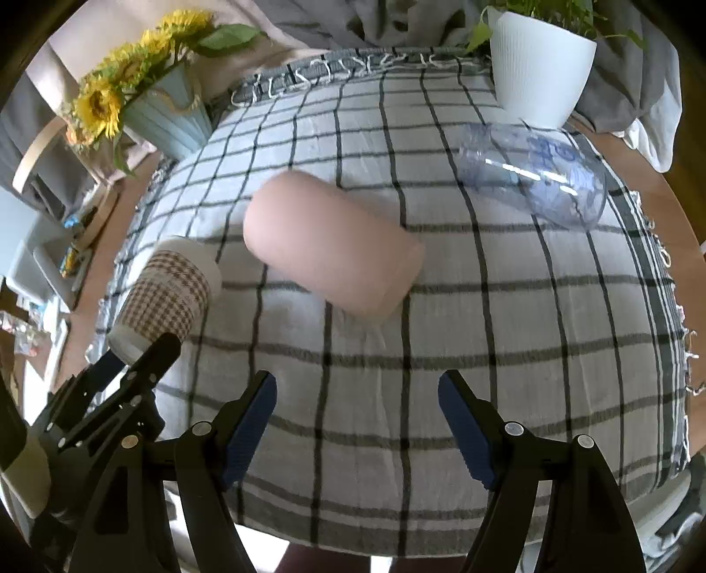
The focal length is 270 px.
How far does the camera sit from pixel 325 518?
5.45 inches

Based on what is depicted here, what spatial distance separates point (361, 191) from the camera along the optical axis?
23.1 centimetres

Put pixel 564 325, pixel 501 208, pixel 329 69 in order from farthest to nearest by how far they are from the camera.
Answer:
pixel 329 69 > pixel 501 208 > pixel 564 325

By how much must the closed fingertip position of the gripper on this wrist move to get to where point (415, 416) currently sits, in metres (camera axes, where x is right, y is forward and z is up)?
(0.036, 0.027, -0.035)

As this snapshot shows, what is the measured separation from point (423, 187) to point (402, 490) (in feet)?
0.777

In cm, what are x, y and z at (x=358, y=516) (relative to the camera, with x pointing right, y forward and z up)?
(0.1, 13.6, -13.9)

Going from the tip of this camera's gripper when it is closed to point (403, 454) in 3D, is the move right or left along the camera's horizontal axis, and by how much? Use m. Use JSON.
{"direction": "right", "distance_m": 0.028}

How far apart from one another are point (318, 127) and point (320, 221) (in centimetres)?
22.9

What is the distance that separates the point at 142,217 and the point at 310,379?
15.14 inches

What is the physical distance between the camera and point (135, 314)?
5.53 inches

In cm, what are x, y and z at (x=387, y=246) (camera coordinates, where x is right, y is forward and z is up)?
(1.6, 13.9, 2.9)

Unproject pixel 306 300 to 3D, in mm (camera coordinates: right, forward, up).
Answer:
(-37, 200, 1)

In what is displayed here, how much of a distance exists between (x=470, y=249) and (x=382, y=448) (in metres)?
0.153

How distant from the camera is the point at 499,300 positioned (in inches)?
6.75

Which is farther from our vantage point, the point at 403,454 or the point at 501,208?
the point at 501,208

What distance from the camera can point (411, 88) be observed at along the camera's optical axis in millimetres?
298

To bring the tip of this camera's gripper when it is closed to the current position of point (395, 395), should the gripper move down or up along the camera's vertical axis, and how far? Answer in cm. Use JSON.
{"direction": "down", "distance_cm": 2.2}

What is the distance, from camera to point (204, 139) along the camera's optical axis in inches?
13.93

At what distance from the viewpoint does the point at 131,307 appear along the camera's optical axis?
0.466ft

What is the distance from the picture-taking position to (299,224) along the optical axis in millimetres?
148

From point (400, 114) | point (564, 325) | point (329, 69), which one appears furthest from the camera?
point (329, 69)

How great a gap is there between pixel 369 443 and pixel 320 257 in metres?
0.118

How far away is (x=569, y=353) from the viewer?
5.72 inches

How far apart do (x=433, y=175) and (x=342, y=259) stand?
14.8 centimetres

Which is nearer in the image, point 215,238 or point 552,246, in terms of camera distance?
point 552,246

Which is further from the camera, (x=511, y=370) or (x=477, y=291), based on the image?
(x=477, y=291)

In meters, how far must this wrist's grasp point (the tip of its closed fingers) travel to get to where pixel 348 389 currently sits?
0.047
